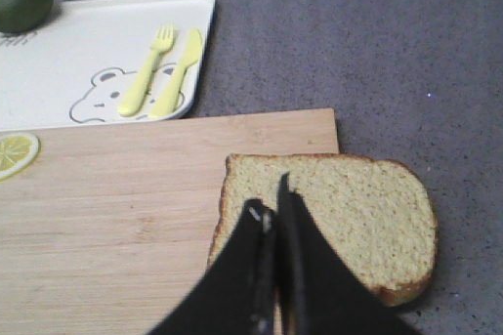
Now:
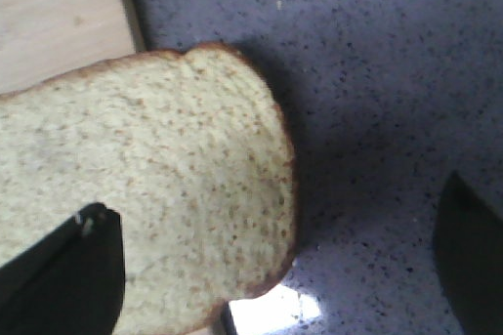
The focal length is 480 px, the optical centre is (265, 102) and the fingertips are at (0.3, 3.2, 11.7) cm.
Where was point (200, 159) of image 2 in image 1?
[377, 211]
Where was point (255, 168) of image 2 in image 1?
[411, 224]
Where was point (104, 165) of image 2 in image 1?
[319, 199]
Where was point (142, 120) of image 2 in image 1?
[345, 184]
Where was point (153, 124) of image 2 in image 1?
[352, 187]
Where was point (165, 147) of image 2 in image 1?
[357, 200]
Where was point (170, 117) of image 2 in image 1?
[362, 187]
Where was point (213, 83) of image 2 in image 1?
[391, 178]
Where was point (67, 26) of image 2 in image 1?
[303, 143]
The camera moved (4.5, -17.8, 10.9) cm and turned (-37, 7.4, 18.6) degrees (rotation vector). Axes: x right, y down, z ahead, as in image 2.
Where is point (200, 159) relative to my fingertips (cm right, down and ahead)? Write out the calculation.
In image 1: (377, 211)
Lens distortion: small
Corrected for the turn = (377, 211) rotated by (37, -7.4, -18.6) degrees = (296, -143)
Disparity in y = -143 - 159 = -302 px
Pixels from centre = -143 - 102 = -245 px
Depth = (focal length × move down - pixels from centre × move ahead) / disparity = (480 × (-17.8) - (-245) × 10.9) / (-302) = (-8544 - (-2670.5)) / (-302) = -5873.5 / (-302) = 19.4 cm
Right of the camera = (x - centre x) × depth / focal length = (200 - 265) × 19.4 / 480 = -2.6 cm
Down from the camera = (y - centre y) × depth / focal length = (159 - 102) × 19.4 / 480 = 2.3 cm
From the fingertips = (right, down, depth) - fingertips = (-2.6, 2.3, 19.4) - (0.3, 3.2, 11.7) = (-2.9, -0.9, 7.7) cm
Between the fingers? no
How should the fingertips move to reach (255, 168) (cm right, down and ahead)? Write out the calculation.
In image 1: (411, 224)
Lens distortion: small
Corrected for the turn = (411, 224) rotated by (37, -7.4, -18.6) degrees = (332, -140)
Disparity in y = -140 - 168 = -308 px
Pixels from centre = -140 - 102 = -242 px
Depth = (focal length × move down - pixels from centre × move ahead) / disparity = (480 × (-17.8) - (-242) × 10.9) / (-308) = (-8544 - (-2637.8)) / (-308) = -5906.2 / (-308) = 19.2 cm
Right of the camera = (x - centre x) × depth / focal length = (255 - 265) × 19.2 / 480 = -0.4 cm
Down from the camera = (y - centre y) × depth / focal length = (168 - 102) × 19.2 / 480 = 2.6 cm
From the fingertips = (right, down, depth) - fingertips = (-0.4, 2.6, 19.2) - (0.3, 3.2, 11.7) = (-0.7, -0.6, 7.5) cm
Between the fingers? no
